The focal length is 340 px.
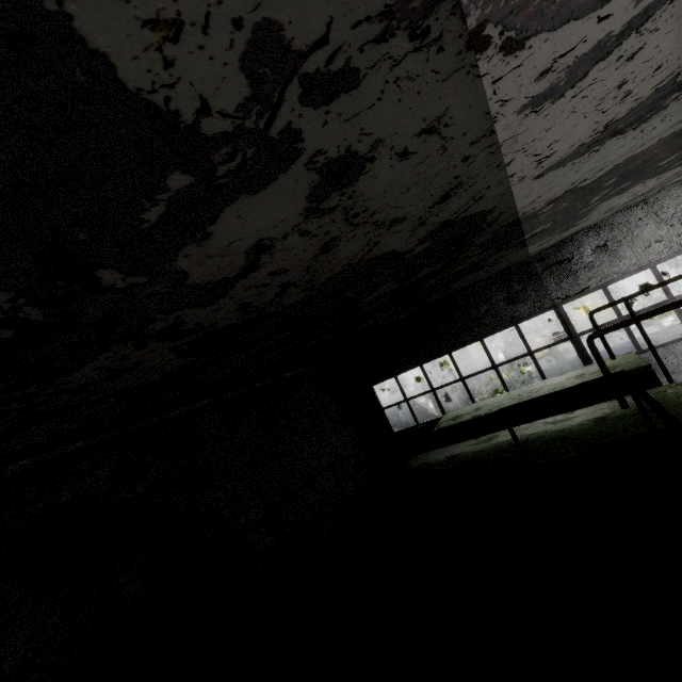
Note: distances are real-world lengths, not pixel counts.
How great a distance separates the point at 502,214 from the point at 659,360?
8.44 metres

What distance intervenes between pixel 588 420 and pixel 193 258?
7.74 m

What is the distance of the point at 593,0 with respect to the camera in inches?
65.3

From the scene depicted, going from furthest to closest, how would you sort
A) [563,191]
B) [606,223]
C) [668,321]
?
[668,321] > [606,223] > [563,191]

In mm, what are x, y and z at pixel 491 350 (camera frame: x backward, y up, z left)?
(-33969, -902, -15021)

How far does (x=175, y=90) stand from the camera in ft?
3.92

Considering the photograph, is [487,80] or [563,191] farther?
[563,191]

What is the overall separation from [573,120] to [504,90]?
1.33 m

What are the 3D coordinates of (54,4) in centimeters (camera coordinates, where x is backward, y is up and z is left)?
(-86, 85, 72)

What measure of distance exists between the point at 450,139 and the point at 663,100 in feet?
9.17

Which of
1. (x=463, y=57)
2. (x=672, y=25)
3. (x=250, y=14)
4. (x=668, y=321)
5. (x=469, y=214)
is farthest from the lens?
(x=668, y=321)

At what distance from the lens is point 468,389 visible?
13516 mm

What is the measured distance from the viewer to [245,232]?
2275 millimetres

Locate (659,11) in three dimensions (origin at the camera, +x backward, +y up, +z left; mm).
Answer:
(-1963, 1898, -1831)

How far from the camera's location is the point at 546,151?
3.25 metres

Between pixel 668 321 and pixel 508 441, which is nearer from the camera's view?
pixel 508 441

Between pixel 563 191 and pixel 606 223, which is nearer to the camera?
pixel 563 191

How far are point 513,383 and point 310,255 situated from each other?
2672 cm

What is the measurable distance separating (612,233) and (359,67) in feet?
41.7

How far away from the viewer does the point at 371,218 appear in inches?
116

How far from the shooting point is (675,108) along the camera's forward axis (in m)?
3.67

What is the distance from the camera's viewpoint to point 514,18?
61.1 inches

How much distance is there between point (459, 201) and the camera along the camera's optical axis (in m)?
3.51
